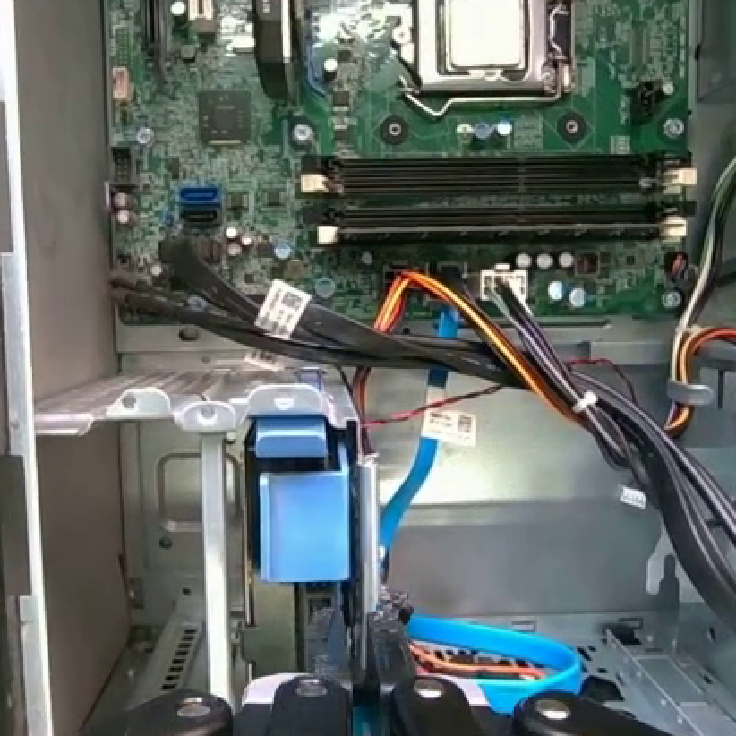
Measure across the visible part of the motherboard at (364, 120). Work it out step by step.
Real span ≈ 24.2 cm
Opposite edges: (110, 120), (686, 120)
Apparent span = 686 - 110 = 576 px
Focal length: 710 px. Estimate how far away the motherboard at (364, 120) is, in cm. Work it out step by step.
Distance from the camera = focal length · real span / apparent span = 710 · 24.2 / 576 = 29.8 cm
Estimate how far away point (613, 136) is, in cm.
29.7
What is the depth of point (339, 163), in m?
0.288
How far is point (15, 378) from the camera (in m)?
0.154
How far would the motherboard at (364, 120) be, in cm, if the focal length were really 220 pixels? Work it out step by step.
Distance from the camera = focal length · real span / apparent span = 220 · 24.2 / 576 = 9.2 cm
